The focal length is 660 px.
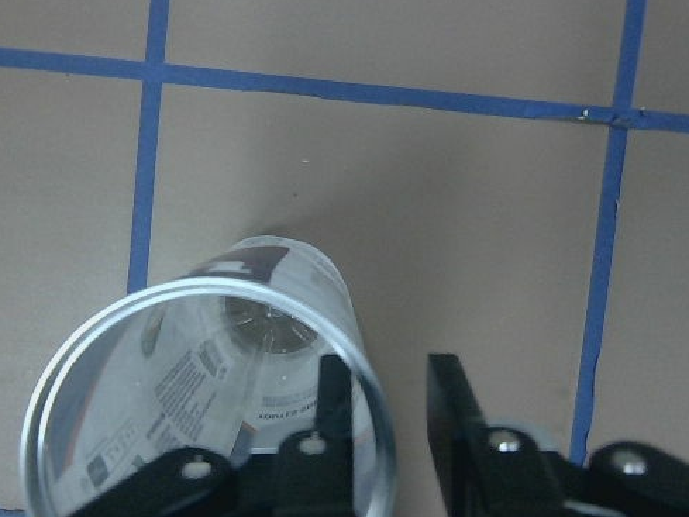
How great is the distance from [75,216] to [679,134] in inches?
12.34

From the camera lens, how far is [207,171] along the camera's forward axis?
33.5 centimetres

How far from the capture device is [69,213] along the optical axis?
0.34 metres

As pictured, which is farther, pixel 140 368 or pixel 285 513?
pixel 140 368

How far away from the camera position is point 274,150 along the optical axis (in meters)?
0.34

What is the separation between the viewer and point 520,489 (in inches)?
3.95

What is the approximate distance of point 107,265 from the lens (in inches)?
13.32

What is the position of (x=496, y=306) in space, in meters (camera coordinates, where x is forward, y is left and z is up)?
(0.343, -0.079, -0.025)

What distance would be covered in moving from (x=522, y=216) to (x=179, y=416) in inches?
7.96

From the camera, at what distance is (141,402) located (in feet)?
0.68

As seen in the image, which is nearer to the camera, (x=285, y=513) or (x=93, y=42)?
(x=285, y=513)

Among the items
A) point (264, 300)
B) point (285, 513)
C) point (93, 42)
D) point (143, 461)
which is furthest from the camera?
point (93, 42)

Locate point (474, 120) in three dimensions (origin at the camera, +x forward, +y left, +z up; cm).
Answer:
(33.6, -6.6, 7.1)

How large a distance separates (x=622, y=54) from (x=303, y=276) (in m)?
0.23

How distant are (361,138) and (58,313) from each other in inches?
7.08

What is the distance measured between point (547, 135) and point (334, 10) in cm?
12.6

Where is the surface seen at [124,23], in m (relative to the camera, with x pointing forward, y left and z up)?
(0.329, 0.111, 0.119)

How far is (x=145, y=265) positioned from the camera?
0.34 metres

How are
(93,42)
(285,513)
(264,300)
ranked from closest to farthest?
(285,513)
(264,300)
(93,42)

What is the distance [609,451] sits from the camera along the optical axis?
0.11 metres

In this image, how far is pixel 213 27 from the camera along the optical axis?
33.0 centimetres

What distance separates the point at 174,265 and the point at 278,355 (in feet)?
0.23
